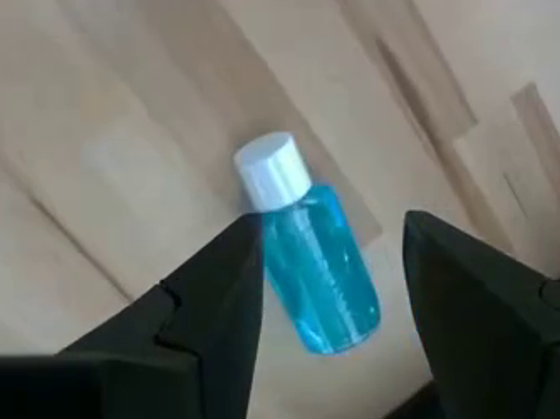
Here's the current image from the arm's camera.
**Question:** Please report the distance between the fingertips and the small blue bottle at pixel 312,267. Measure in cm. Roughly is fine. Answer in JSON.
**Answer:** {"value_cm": 10}

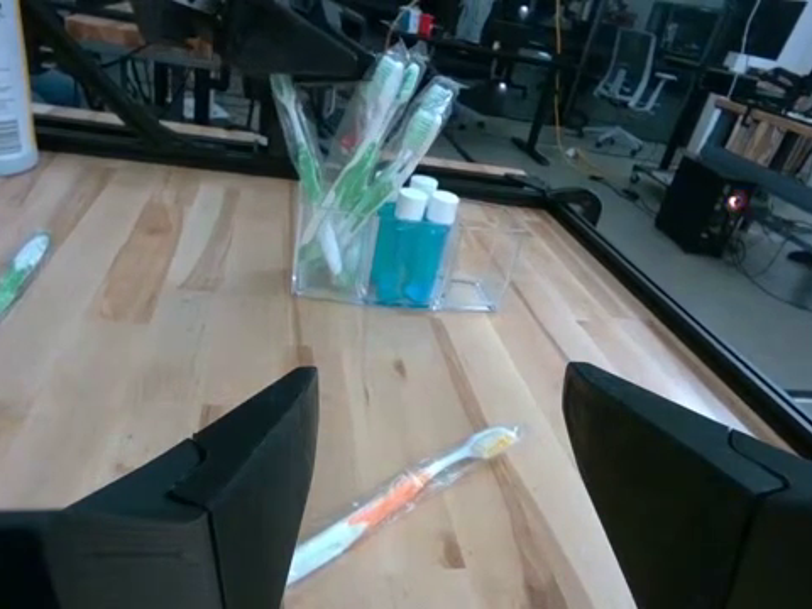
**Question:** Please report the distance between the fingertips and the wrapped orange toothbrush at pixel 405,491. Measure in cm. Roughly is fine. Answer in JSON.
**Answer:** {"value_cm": 19}

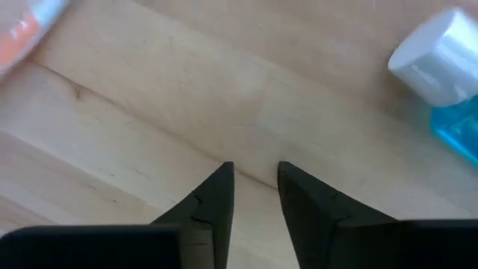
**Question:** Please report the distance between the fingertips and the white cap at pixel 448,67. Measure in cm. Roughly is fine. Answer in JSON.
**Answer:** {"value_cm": 7}

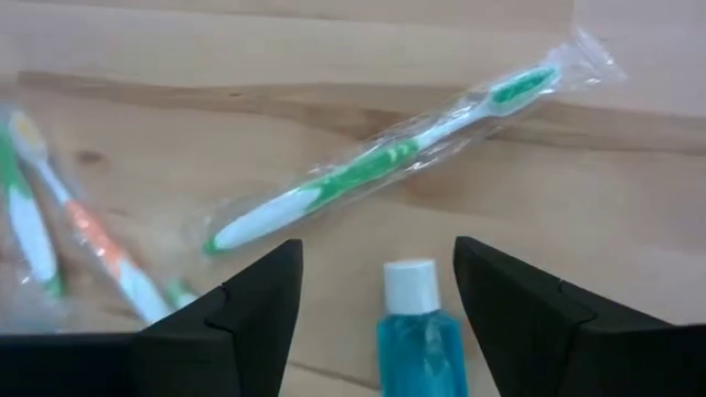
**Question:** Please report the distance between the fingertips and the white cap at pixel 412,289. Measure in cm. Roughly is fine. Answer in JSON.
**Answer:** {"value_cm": 5}

